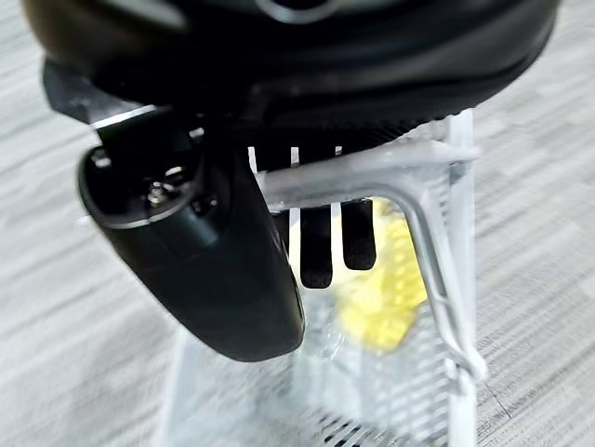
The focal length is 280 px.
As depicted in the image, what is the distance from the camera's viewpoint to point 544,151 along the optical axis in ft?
2.348

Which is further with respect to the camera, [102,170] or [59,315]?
[59,315]

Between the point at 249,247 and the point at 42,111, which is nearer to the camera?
the point at 249,247

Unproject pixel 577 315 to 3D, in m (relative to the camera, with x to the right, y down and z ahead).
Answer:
(0.570, 0.170, 0.564)

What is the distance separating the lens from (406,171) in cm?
11.0

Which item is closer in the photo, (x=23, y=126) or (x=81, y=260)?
(x=81, y=260)

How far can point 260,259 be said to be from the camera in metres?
0.065

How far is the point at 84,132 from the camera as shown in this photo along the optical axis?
2.965 feet

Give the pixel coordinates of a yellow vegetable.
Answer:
(386,304)

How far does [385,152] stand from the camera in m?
0.096

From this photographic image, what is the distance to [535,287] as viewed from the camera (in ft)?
1.945

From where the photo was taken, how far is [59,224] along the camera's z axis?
0.769 metres

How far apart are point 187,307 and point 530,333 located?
0.722 metres

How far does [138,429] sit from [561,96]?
1.335m

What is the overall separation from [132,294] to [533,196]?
3.259 feet

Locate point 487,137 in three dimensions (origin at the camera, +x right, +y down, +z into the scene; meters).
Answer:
(0.505, -0.251, 0.746)

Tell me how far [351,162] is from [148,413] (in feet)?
2.307

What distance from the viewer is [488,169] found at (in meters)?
0.710
